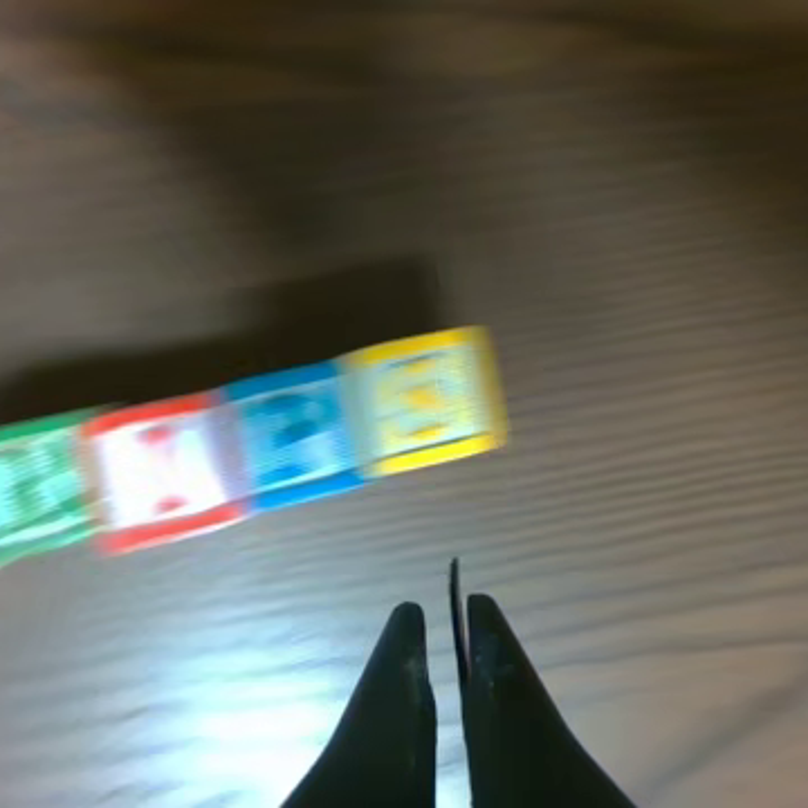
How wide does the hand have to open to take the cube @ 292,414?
Roughly 24 mm.
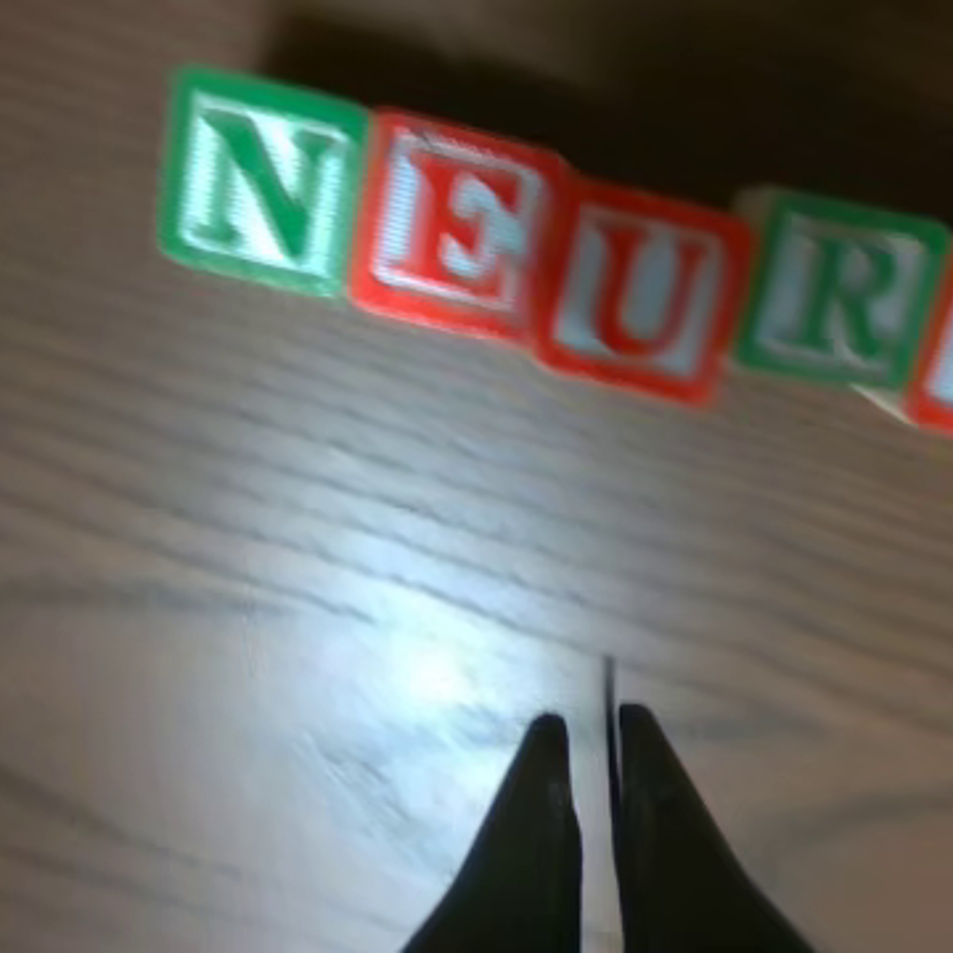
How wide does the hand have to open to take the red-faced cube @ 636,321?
Roughly 28 mm.
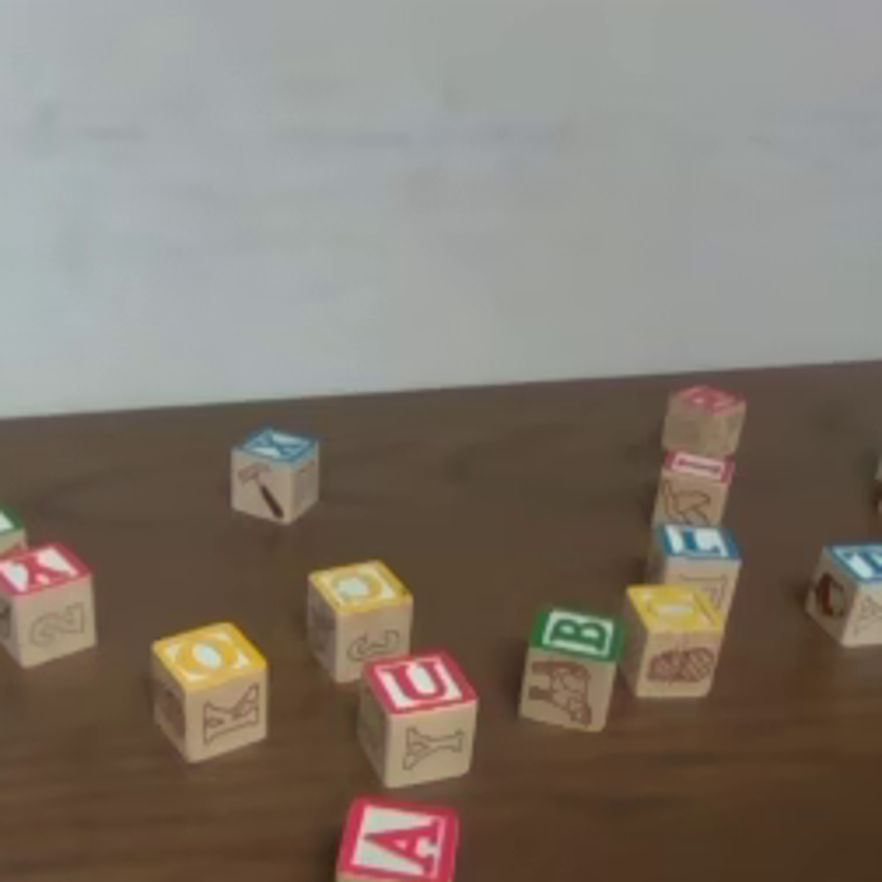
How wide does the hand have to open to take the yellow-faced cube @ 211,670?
Roughly 38 mm.
